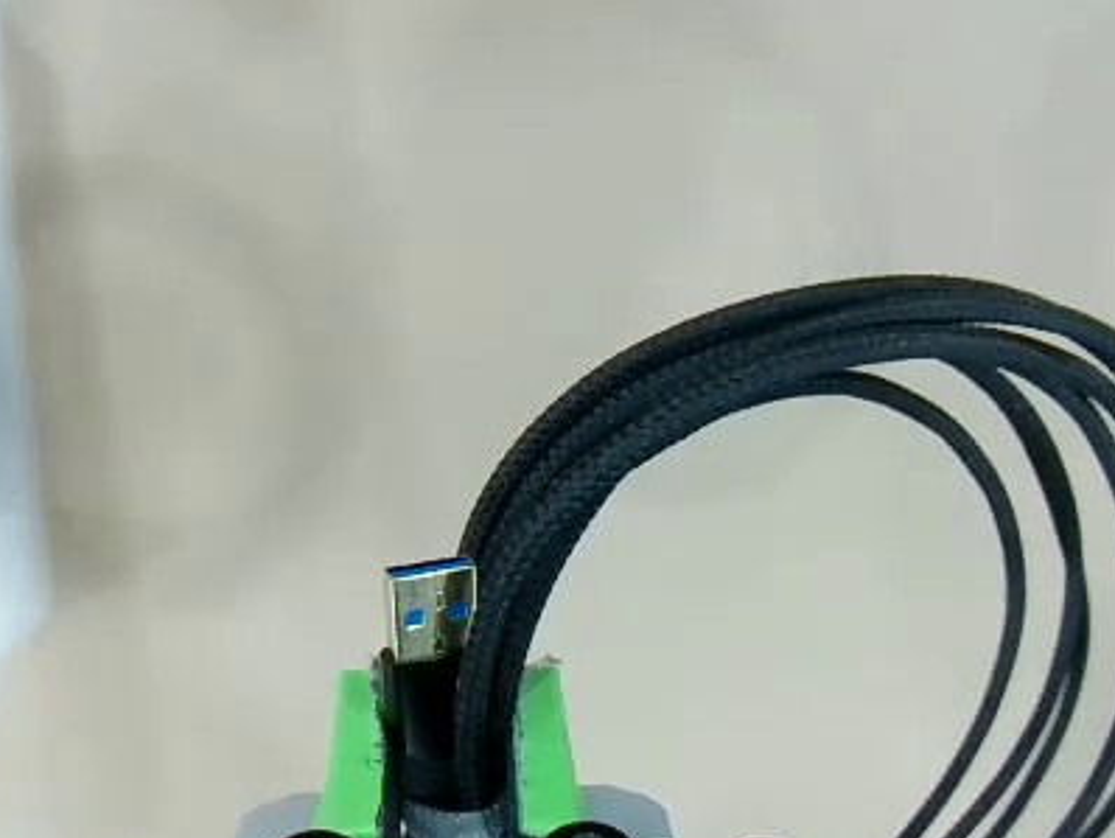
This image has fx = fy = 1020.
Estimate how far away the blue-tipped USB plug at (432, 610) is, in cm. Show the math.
Actual span ≈ 1.1 cm
Edge pixels: (390, 610), (474, 610)
Span in the image = 474 - 390 = 84 px
Distance = focal length * actual span / span in the image = 1020 * 1.1 / 84 = 13.4 cm
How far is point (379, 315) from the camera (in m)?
0.375
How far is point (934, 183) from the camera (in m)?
0.362
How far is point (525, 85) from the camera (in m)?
0.366
